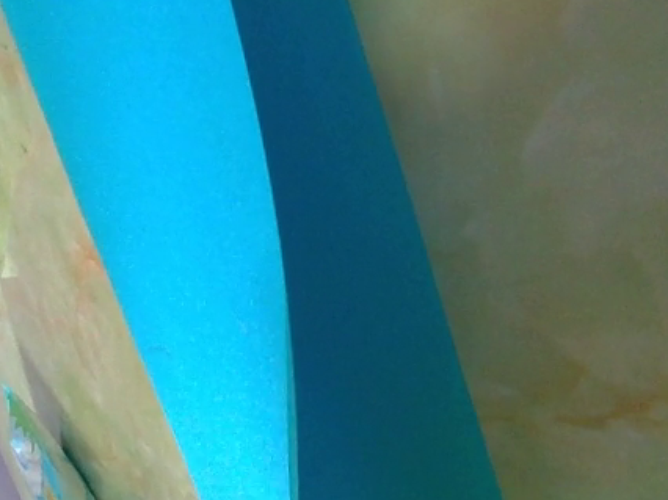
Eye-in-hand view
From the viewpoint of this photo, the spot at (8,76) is 17.2 cm away.
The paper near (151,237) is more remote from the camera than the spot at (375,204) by 4.6 cm.
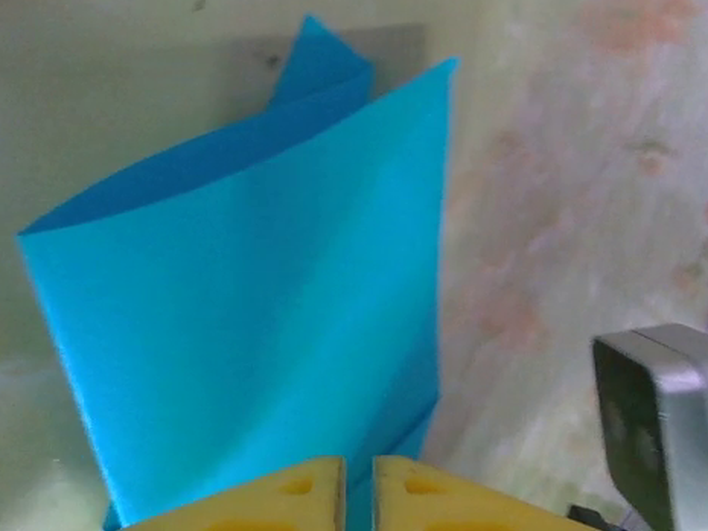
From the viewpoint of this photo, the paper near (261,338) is 11.3 cm away.
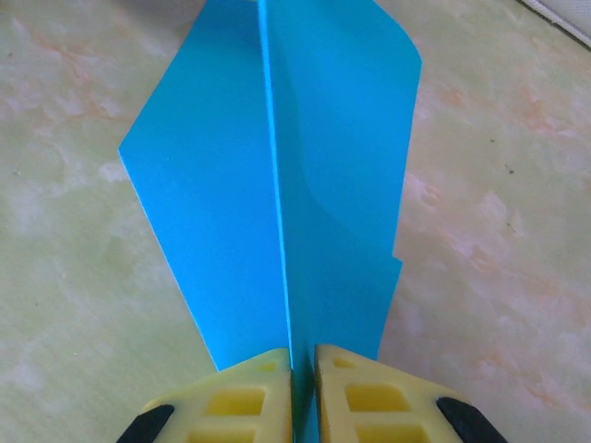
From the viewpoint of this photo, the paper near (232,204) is 12.0 cm away.
